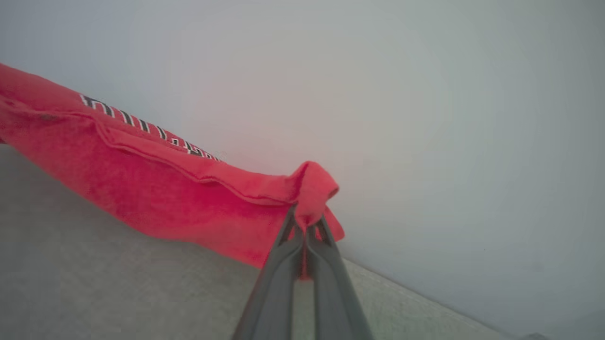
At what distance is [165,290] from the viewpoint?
15.7cm

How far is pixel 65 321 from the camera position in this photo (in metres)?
0.128

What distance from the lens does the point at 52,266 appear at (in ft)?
0.488

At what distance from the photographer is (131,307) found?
0.143m

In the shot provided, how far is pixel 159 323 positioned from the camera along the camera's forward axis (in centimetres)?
14.1
